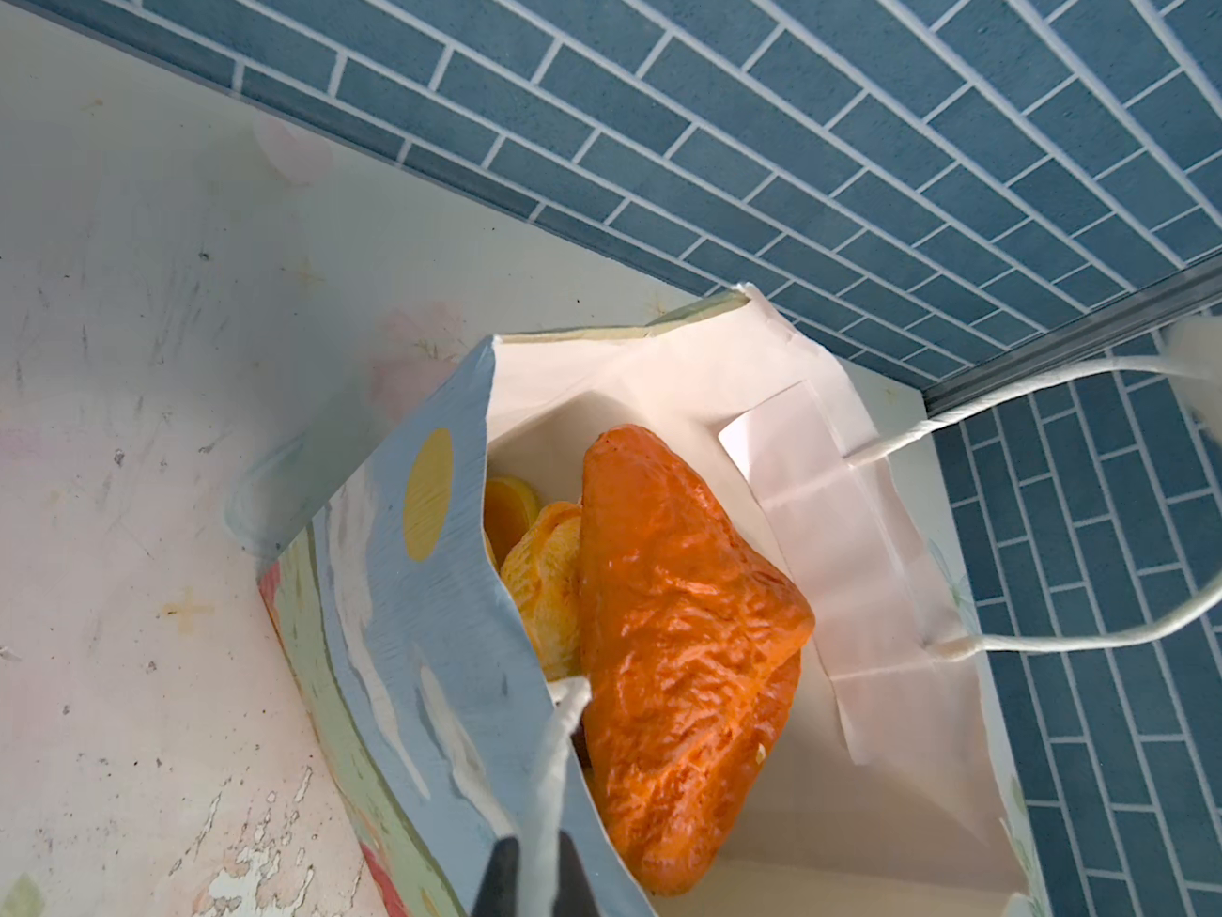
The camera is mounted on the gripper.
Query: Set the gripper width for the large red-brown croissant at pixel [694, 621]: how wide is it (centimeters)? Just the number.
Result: 6.9
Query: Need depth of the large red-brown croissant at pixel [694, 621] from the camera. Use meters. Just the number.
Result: 0.190
